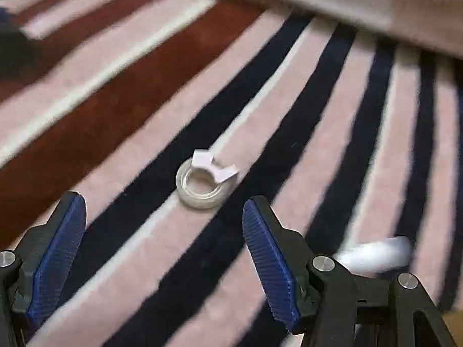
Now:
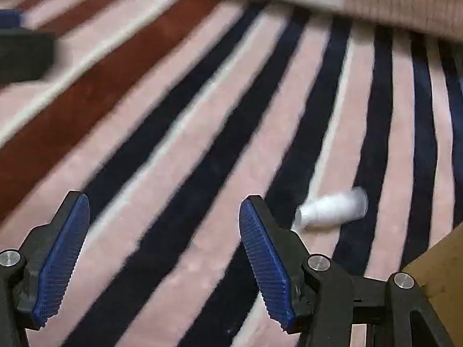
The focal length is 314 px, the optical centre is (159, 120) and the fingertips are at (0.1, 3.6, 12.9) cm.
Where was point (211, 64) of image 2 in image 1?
[251, 81]
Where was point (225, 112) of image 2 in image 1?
[263, 138]
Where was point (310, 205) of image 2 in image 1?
[350, 253]
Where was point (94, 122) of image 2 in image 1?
[120, 139]
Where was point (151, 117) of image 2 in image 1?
[182, 138]
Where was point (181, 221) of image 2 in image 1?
[208, 263]
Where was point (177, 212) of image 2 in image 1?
[205, 252]
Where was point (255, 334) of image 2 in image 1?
out of view
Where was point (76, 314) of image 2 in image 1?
out of view
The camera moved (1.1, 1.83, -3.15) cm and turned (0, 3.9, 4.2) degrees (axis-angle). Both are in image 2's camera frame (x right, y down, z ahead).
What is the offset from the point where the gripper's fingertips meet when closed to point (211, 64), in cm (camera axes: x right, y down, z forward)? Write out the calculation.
Match in image 1: (251, 81)
Lens distortion: too large to triangulate
Estimated depth ≈ 36.4 cm
Right of the camera ≈ 6.2 cm
Down from the camera ≈ -6.6 cm
From the fingertips = (right, down, depth) - fingertips = (6.2, -6.6, 36.4) - (0.1, 3.6, 12.9) = (6.1, -10.2, 23.5) cm
Would closing now pinch that exact spot? no
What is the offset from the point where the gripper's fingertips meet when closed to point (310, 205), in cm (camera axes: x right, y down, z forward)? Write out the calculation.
Match in image 1: (350, 253)
Lens distortion: too large to triangulate
Estimated depth ≈ 21.9 cm
Right of the camera ≈ 11.9 cm
Down from the camera ≈ 6.7 cm
From the fingertips = (right, down, depth) - fingertips = (11.9, 6.7, 21.9) - (0.1, 3.6, 12.9) = (11.8, 3.1, 9.0) cm
Would closing now pinch that exact spot? no
